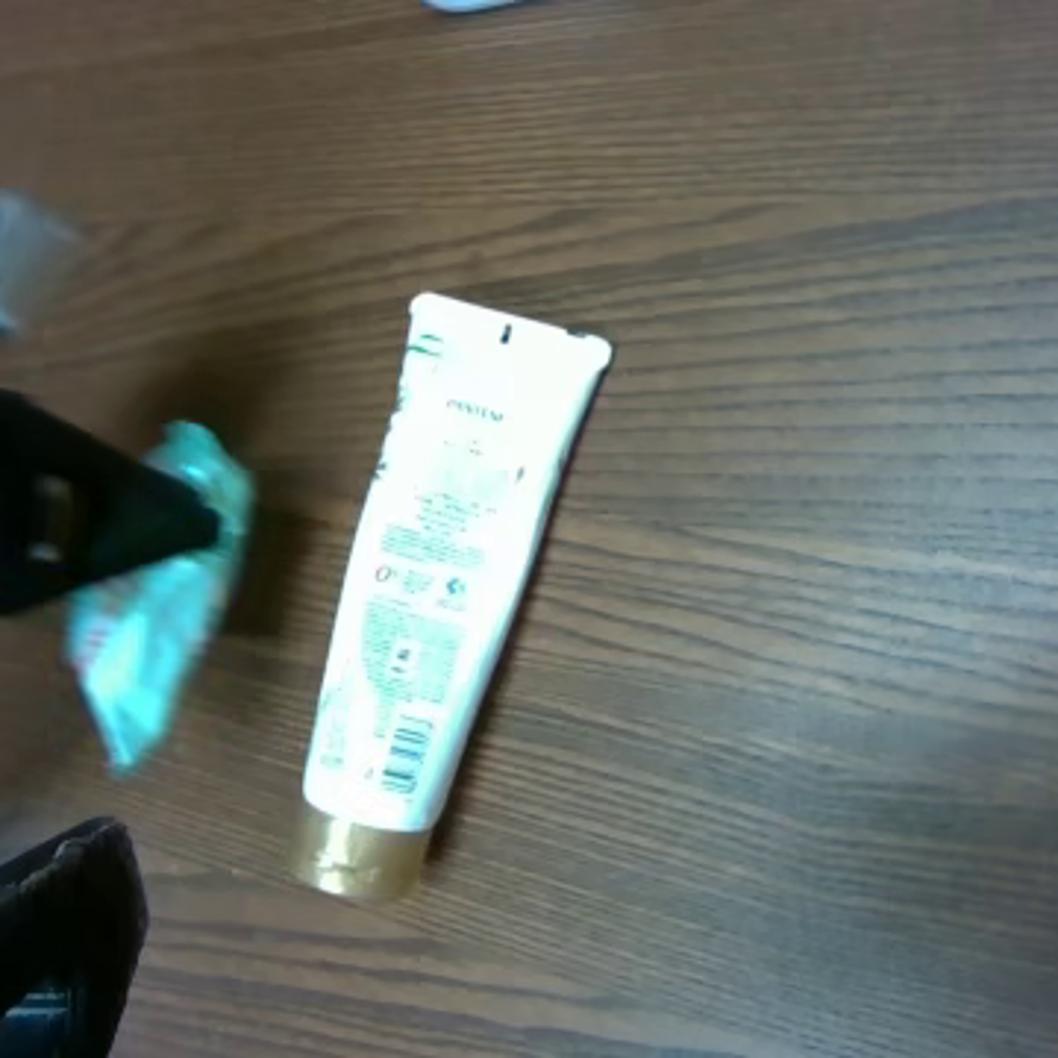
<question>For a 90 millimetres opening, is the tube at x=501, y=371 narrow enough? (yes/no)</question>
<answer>yes</answer>
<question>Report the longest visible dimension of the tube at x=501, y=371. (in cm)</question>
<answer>21.2 centimetres</answer>
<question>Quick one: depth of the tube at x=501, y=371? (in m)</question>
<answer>0.350 metres</answer>
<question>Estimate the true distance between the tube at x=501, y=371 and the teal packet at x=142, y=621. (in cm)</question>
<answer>16.3 centimetres</answer>
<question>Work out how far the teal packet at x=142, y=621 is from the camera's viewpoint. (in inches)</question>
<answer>13.9 inches</answer>
